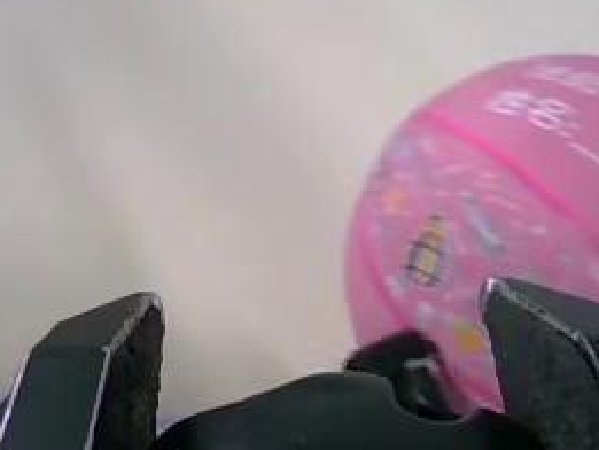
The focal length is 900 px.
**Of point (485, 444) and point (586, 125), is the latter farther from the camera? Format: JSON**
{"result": true}

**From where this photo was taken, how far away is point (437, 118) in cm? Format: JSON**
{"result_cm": 34.8}

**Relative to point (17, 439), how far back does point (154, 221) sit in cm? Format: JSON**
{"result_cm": 47.3}

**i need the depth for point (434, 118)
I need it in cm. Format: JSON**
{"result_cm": 35.0}

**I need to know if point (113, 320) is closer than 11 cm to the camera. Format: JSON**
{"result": true}

